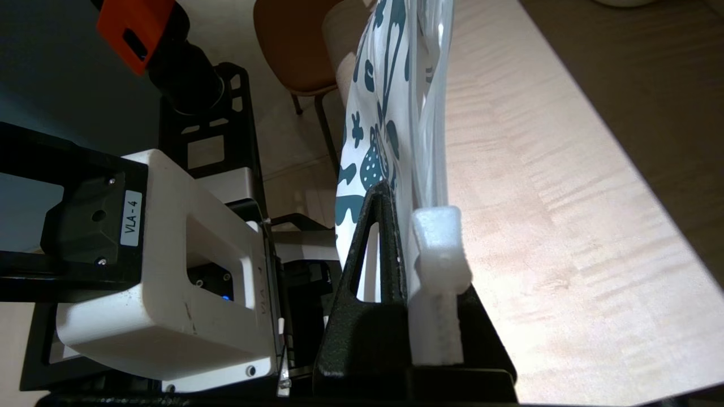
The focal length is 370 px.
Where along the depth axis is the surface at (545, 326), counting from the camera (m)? 0.257 meters
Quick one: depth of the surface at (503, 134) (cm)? 32.8 centimeters
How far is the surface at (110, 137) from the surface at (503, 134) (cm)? 113.6 centimeters
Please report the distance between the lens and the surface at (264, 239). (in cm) 51.5 centimeters
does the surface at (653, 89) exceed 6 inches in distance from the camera yes
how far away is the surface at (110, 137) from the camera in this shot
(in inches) 41.6 inches
